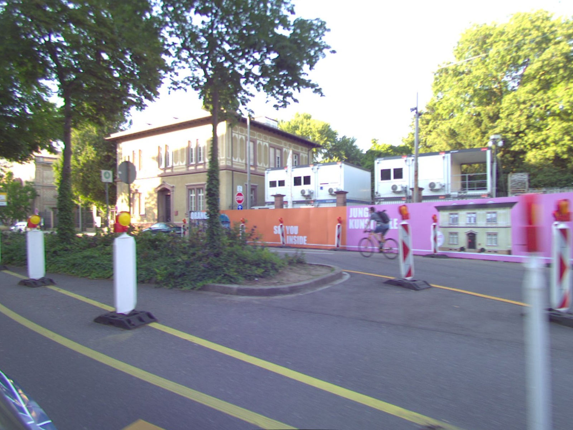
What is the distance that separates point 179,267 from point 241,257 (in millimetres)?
1335

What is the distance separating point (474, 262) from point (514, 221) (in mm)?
1823

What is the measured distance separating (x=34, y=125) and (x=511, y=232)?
19.1m

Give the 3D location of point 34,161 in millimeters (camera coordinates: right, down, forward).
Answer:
(-10152, -2118, 14762)

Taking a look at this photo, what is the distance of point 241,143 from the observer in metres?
32.9

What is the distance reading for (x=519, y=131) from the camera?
3062 cm

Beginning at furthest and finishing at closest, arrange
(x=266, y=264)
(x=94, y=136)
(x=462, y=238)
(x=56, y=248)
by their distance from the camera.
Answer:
(x=94, y=136) → (x=462, y=238) → (x=56, y=248) → (x=266, y=264)

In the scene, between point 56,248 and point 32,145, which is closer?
point 56,248

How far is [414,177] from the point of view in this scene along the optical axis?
78.6ft

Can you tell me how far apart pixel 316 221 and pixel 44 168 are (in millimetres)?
52870

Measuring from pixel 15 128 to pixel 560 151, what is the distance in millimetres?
35111

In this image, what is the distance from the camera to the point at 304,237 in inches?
703

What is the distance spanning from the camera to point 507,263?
10.6 metres

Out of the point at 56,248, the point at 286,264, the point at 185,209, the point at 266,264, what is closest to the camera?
the point at 266,264

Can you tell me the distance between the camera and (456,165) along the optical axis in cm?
2522

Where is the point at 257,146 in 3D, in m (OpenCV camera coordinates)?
(-2.79, -6.43, 34.82)

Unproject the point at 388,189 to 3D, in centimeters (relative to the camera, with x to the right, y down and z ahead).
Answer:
(721, -172, 2492)

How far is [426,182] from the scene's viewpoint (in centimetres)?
2353

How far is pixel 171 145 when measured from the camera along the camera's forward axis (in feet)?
116

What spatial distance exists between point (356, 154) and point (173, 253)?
55084 mm

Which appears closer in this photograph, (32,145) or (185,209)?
(32,145)

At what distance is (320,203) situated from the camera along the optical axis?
27845 mm

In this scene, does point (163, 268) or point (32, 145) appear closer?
point (163, 268)
